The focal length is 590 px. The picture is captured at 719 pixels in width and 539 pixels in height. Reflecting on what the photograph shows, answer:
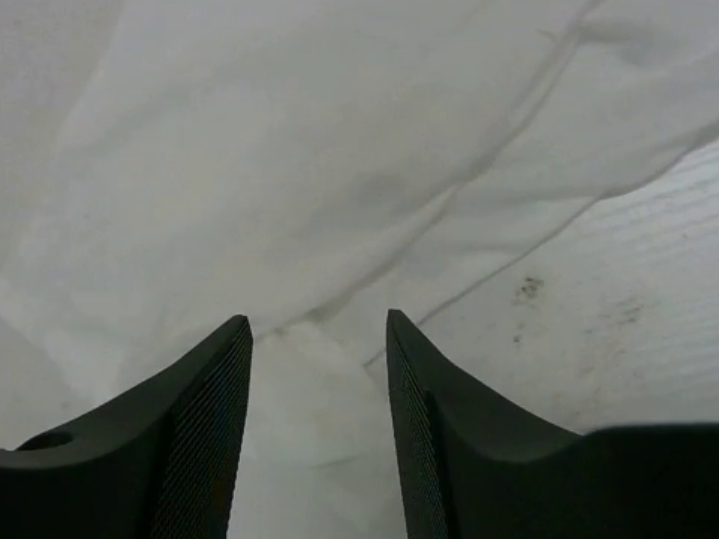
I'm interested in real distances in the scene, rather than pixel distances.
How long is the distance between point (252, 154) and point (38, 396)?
0.182 metres

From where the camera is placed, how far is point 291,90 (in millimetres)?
254

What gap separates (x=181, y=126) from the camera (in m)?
0.280

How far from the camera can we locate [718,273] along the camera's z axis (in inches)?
7.20

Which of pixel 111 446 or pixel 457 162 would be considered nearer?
pixel 111 446

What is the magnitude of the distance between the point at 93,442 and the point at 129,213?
239 mm

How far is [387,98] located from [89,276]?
182 mm

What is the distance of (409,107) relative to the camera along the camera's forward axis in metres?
0.230

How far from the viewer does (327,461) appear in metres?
0.236

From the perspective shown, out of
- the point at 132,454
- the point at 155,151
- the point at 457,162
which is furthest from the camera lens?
the point at 155,151

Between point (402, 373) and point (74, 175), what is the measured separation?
0.268 meters

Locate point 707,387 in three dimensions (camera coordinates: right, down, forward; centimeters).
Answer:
(10.6, 3.6, 18.3)

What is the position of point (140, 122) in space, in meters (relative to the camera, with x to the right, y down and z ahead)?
(-0.112, -0.075, 0.293)

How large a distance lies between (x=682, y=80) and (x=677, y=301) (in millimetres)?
71

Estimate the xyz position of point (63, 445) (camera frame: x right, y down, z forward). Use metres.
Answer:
(-0.037, 0.022, 0.072)

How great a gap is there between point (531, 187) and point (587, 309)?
0.046 metres

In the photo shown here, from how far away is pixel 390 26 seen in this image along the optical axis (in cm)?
23.6

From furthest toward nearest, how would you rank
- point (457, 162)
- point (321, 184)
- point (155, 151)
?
point (155, 151)
point (321, 184)
point (457, 162)

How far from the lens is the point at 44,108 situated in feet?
1.075

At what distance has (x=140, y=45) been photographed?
297 millimetres

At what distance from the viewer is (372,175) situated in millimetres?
235

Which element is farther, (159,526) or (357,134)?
(357,134)
